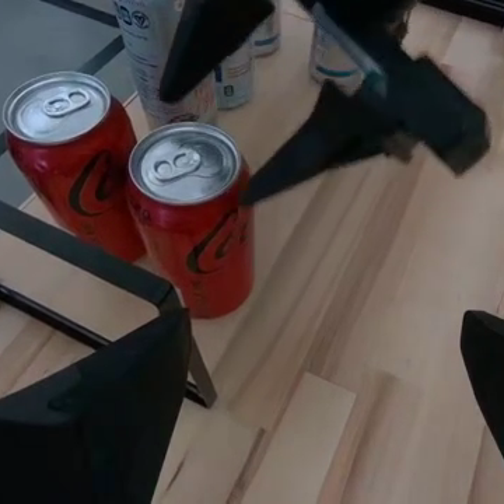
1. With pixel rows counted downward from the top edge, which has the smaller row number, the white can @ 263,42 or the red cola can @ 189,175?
The white can
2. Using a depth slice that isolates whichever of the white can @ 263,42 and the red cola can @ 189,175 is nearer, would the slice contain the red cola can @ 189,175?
Yes
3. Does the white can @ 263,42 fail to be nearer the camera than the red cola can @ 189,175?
Yes
